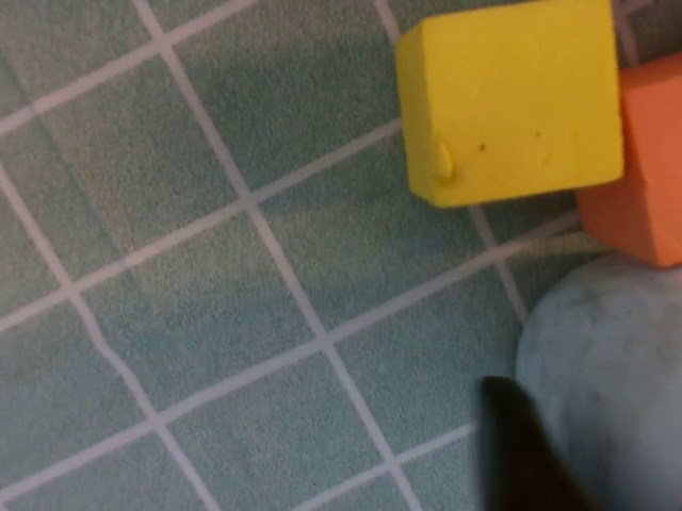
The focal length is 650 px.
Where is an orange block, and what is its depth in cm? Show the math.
Position in the image: (640, 170)
Opposite edges: (628, 68), (628, 253)
Size in the image = 253 - 68 = 185 px
Actual size ≈ 3.6 cm
Distance from the camera = focal length × actual size / size in the image = 650 × 3.6 / 185 = 12.6 cm
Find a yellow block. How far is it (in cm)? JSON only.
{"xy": [510, 99], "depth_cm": 11.7}
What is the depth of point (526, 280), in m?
0.16
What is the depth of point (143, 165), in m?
0.15
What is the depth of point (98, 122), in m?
0.15
